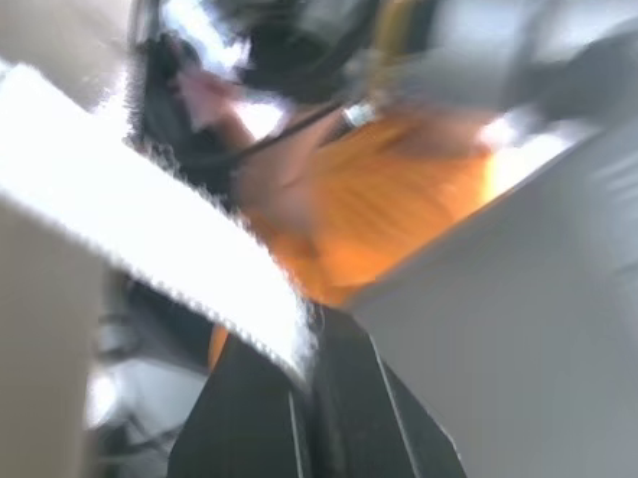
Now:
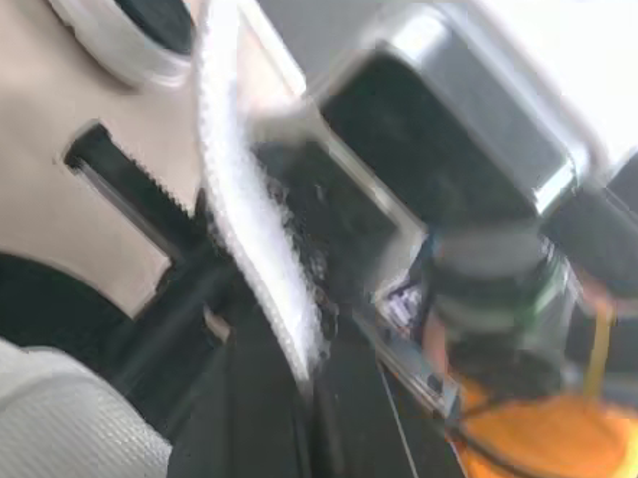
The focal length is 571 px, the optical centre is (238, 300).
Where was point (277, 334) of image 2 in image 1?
moved
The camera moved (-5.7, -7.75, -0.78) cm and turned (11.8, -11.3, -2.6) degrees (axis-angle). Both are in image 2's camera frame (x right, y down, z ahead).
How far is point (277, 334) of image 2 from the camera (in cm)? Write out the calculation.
Match in image 1: it moved, so can't triangulate
Depth ≈ 7.1 cm
